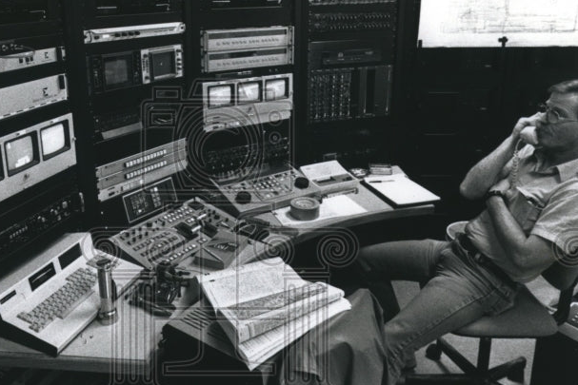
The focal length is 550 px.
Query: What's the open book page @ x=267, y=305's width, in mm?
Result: 287 mm.
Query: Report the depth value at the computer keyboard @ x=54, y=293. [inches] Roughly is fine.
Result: 66 in.
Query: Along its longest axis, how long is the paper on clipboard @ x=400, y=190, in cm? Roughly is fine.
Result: 31 cm.
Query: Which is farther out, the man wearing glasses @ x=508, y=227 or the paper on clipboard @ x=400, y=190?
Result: The paper on clipboard.
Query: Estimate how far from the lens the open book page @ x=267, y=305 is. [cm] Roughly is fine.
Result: 160 cm.
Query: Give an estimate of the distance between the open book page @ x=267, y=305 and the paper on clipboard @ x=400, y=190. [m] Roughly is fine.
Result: 0.90 m.
